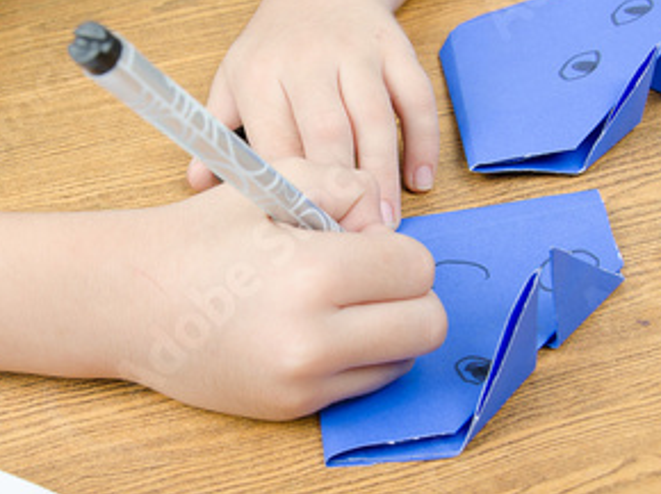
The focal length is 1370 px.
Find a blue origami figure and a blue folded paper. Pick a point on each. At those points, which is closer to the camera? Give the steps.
Blue origami figure: pixel (582, 62), depth ≈ 45.8 cm
Blue folded paper: pixel (488, 324), depth ≈ 39.6 cm
Comparison: 39.6 < 45.8
Answer: blue folded paper
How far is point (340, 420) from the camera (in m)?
0.381
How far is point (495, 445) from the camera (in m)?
0.369
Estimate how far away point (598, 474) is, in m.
0.358
